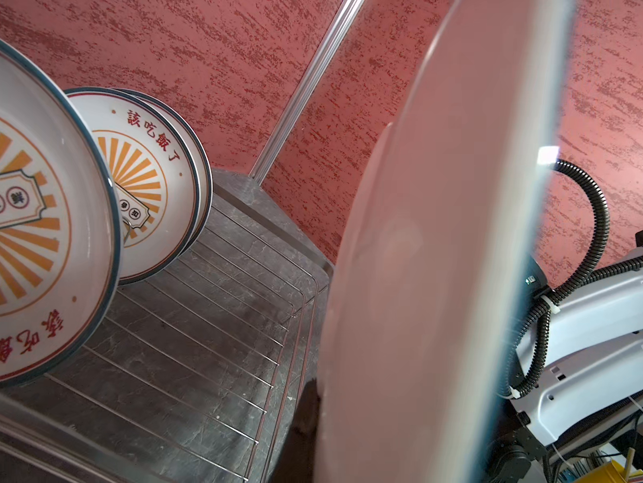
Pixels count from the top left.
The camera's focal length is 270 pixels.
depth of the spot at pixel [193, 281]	0.392 m
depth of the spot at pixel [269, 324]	0.416 m
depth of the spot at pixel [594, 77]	0.523 m
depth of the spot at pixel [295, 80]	0.768 m
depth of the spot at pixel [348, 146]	0.768 m
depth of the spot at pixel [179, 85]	0.554 m
